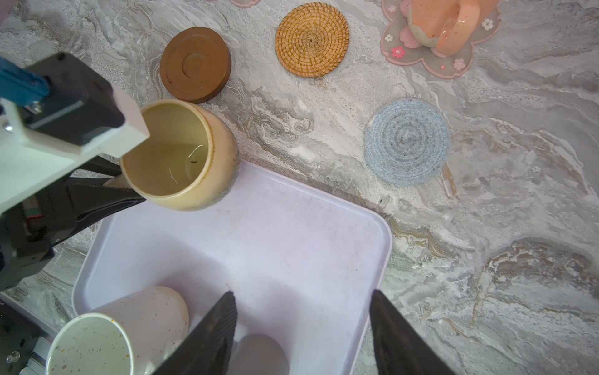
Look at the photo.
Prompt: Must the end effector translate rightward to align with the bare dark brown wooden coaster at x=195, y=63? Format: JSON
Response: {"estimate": false}

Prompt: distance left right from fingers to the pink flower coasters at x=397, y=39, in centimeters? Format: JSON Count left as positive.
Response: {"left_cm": -13.4}

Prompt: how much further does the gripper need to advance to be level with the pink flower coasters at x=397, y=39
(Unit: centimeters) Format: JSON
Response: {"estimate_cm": 28.6}

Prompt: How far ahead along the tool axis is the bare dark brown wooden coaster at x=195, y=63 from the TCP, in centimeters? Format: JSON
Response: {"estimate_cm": 29.8}

